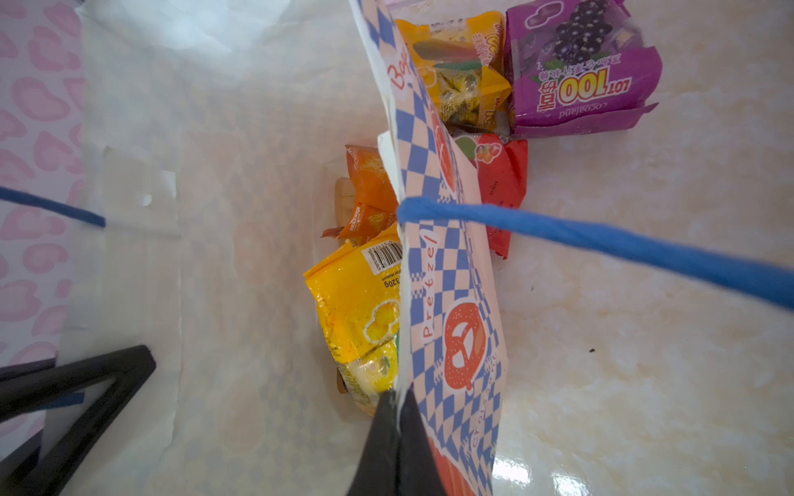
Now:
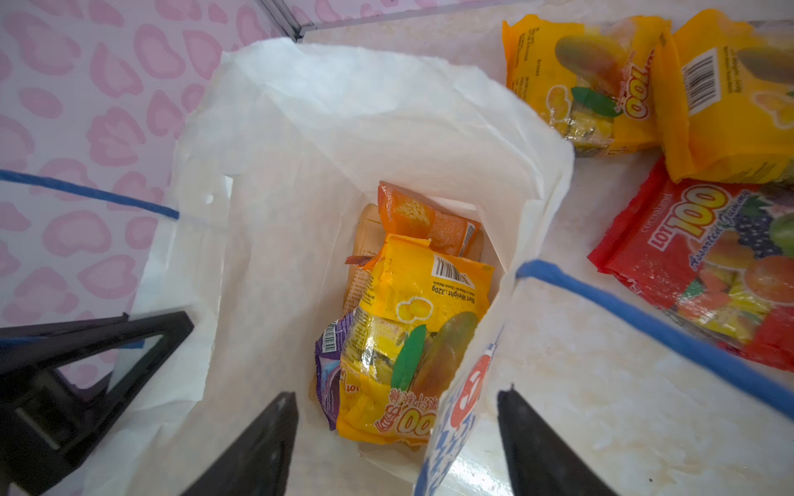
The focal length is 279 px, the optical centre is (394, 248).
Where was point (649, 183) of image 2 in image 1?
hidden
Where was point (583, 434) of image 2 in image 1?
hidden
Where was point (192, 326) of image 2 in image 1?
moved
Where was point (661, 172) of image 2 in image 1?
hidden
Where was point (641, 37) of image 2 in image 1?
hidden
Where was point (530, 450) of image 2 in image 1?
on the gripper
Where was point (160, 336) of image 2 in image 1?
moved
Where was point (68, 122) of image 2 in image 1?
out of view
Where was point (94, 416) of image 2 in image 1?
moved
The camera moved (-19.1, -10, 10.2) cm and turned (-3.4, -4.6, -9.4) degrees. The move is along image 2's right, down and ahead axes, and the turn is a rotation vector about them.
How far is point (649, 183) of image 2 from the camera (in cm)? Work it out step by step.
In image 1: hidden, so can't triangulate
Depth ≈ 28.1 cm
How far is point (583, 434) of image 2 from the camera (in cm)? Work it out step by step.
In image 1: hidden, so can't triangulate
Depth ≈ 27.6 cm
